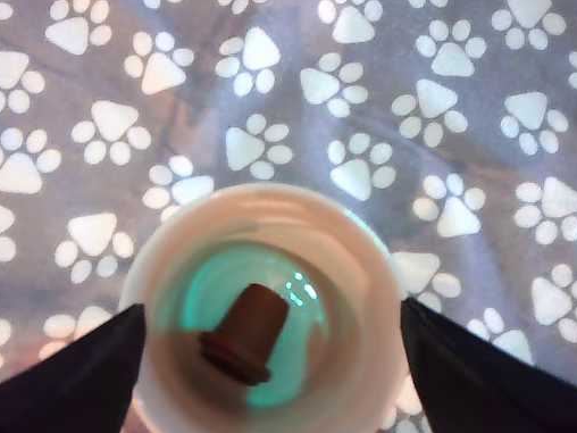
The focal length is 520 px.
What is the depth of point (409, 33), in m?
0.250
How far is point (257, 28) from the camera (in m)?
0.245
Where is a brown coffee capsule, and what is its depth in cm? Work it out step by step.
Position in the image: (244, 332)
Edges: (220, 370), (286, 303)
Span in pixels = √((286 - 220)² + (370 - 303)²) = 94 px
Actual span ≈ 3.6 cm
Distance = focal length · actual span / span in pixels = 520 · 3.6 / 94 = 19.9 cm
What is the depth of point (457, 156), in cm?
23.6
